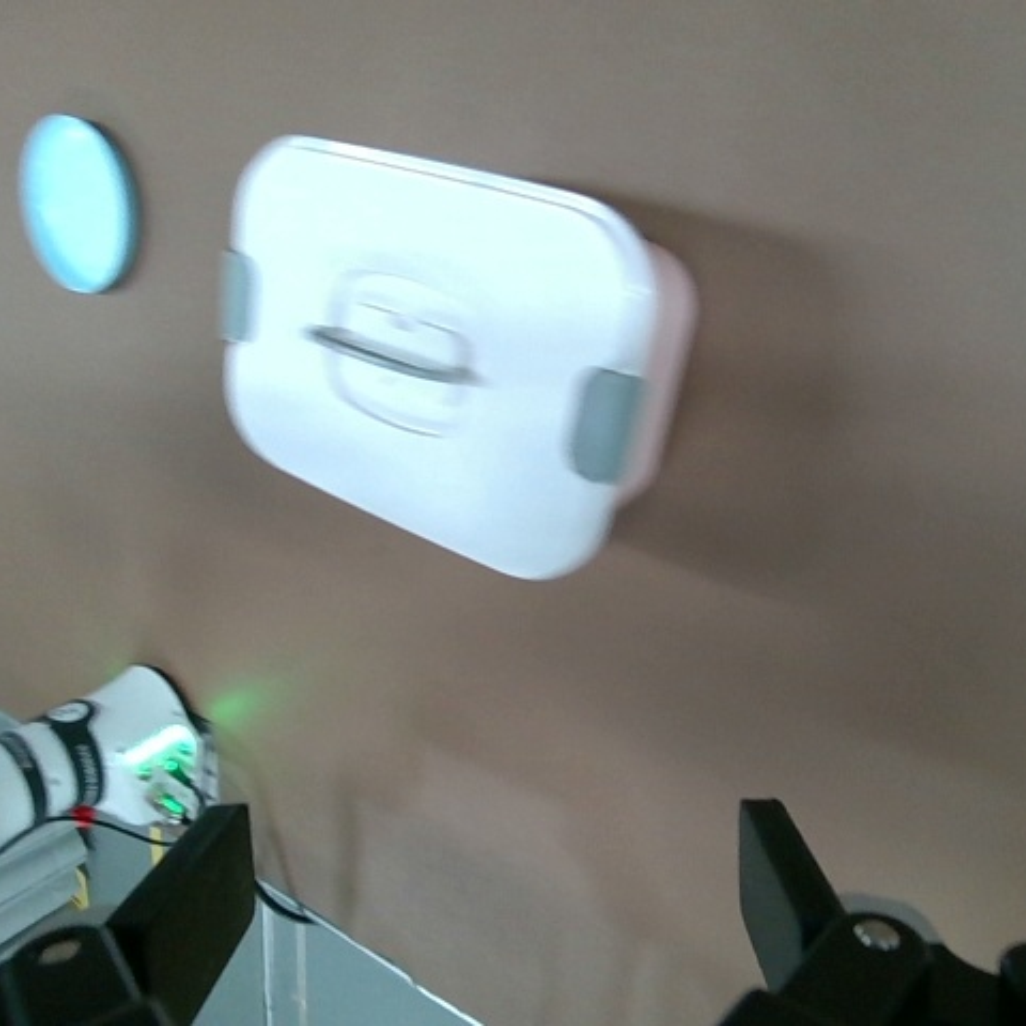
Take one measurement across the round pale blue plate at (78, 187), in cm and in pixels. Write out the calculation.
Actual size ≈ 18.5 cm
Edges: (73, 117), (84, 292)
Size in pixels = √((84 − 73)² + (292 − 117)²) = 175 px
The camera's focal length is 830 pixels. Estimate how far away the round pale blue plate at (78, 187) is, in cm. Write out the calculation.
Depth = focal length × actual size / size in pixels = 830 × 18.5 / 175 = 87.7 cm
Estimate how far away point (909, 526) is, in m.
0.550
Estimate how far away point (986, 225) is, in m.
0.488
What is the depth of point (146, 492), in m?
1.010
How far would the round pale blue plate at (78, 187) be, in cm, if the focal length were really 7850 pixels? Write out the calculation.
Depth = focal length × actual size / size in pixels = 7850 × 18.5 / 175 = 829.9 cm
